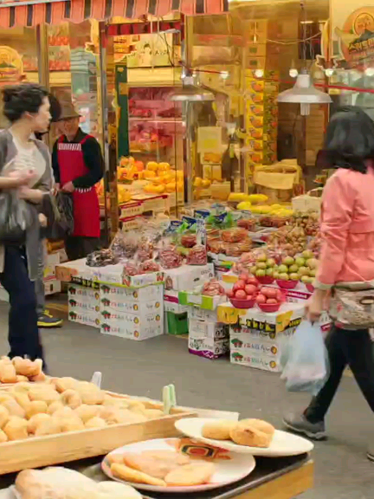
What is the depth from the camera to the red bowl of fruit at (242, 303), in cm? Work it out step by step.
Edges: (229, 301), (255, 302)
Real size across the view ~ 19.1 cm
Size in the image = sqrt((255 - 229)**2 + (302 - 301)**2) = 26 px
Focal length ~ 940 px
Distance = focal length * real size / size in the image = 940 * 19.1 / 26 = 690.5 cm
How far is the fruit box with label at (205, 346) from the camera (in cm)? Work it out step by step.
Edges: (187, 347), (228, 348)
Real size across the view ~ 31.6 cm
Size in the image = sqrt((228 - 187)**2 + (348 - 347)**2) = 41 px
Distance = focal length * real size / size in the image = 940 * 31.6 / 41 = 724.5 cm
